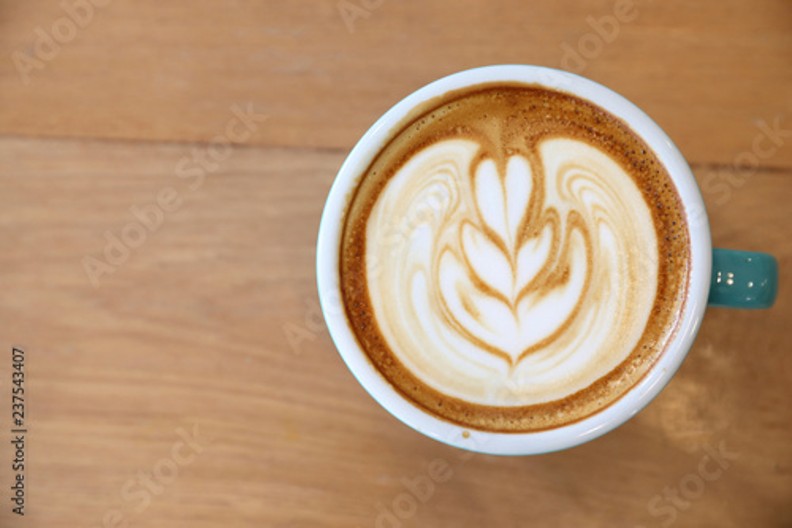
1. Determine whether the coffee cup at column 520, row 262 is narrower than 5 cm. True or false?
False.
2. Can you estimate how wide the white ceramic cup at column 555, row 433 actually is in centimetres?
10.0
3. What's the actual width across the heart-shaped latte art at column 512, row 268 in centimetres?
7.7
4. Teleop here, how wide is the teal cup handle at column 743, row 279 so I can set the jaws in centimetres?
1.4
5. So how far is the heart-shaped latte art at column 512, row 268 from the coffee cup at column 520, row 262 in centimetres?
0.3
